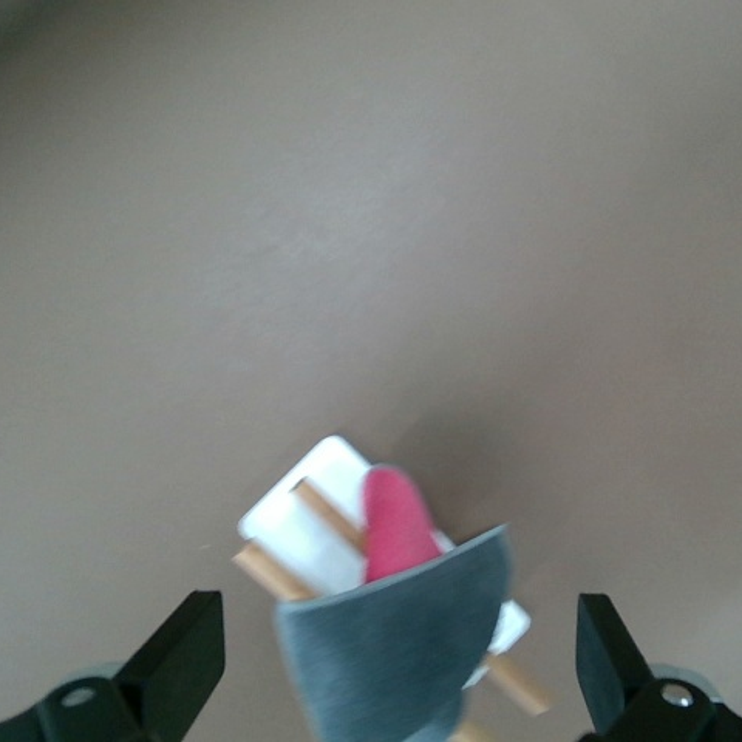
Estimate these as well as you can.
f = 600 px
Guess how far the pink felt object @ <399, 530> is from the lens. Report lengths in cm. 38.3
